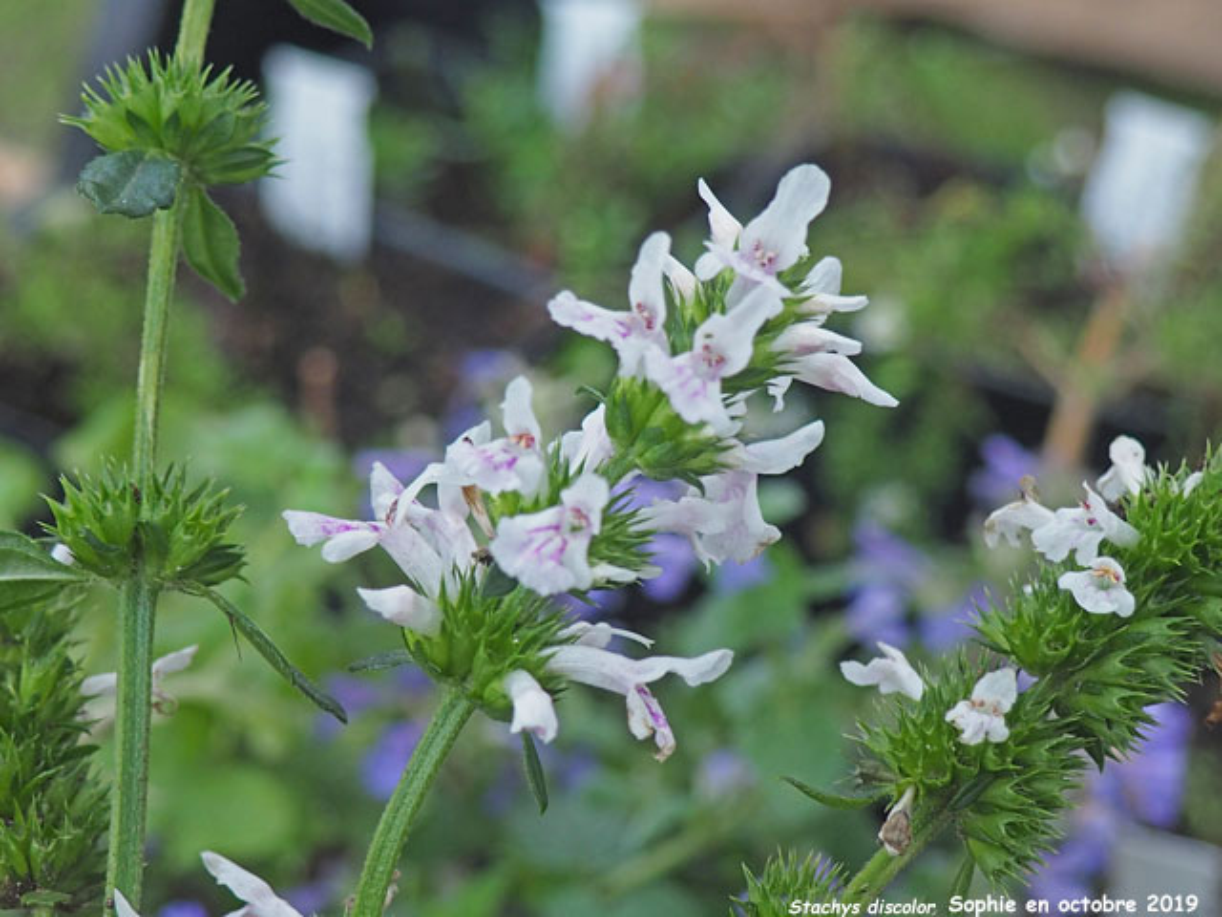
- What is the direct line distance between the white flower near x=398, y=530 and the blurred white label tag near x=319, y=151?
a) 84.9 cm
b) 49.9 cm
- b
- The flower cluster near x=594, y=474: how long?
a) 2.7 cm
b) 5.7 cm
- b
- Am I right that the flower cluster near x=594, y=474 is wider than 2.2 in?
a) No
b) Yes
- a
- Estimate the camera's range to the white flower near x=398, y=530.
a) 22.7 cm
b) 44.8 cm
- a
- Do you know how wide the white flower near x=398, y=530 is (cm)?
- 0.8 cm
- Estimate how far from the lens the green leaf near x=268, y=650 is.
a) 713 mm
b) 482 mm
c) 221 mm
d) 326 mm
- c
